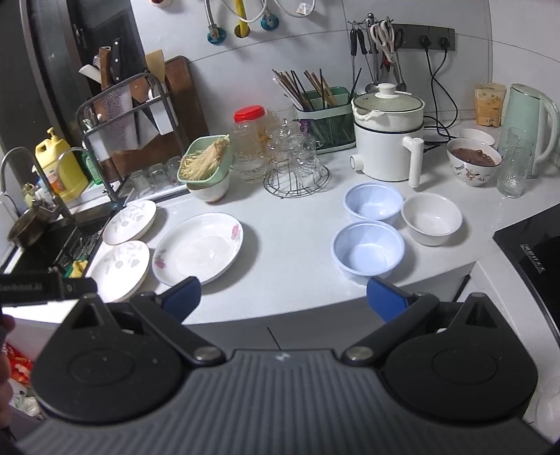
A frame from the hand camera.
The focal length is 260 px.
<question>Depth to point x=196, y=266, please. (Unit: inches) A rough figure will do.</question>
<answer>It's 19 inches away.</answer>
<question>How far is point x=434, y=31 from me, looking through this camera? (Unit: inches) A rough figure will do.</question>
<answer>It's roughly 23 inches from the lens.</answer>
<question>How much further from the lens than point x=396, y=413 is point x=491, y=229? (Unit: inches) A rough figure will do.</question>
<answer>It's 14 inches farther away.</answer>
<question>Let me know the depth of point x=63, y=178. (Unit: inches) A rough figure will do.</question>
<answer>It's 31 inches away.</answer>
